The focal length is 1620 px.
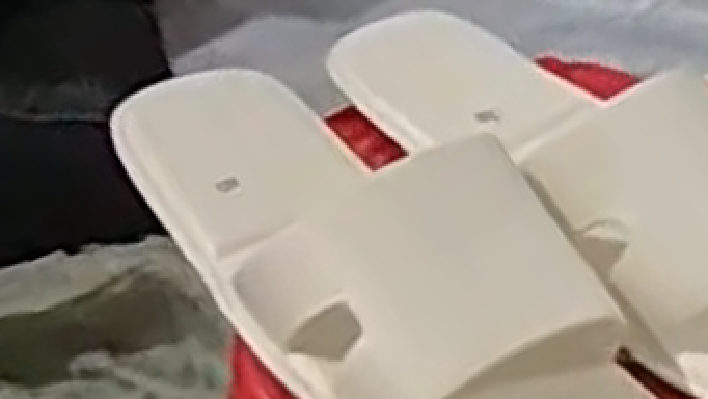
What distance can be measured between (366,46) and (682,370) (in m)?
0.233

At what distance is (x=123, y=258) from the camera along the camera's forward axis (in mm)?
844

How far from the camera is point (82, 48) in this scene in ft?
3.683

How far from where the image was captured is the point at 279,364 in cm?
60.0

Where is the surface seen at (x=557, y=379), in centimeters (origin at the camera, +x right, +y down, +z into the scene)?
(7.5, 6.6, 60.2)

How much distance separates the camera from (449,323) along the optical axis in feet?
1.835

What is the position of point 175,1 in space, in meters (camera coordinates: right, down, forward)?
(-0.112, -0.124, 1.022)

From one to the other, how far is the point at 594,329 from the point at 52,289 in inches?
14.03

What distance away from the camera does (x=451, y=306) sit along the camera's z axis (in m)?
0.561

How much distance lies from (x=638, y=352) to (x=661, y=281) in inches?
1.21

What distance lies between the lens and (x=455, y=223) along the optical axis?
1.909ft

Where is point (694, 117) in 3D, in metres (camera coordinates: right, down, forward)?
(0.131, -0.031, 0.642)

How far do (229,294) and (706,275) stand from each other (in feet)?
0.593

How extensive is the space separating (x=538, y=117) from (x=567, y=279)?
0.161 metres

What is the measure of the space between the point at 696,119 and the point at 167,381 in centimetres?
32.5

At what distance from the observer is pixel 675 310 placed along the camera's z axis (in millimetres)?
624

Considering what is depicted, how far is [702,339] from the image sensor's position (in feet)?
2.052

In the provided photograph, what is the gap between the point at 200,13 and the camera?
1012mm
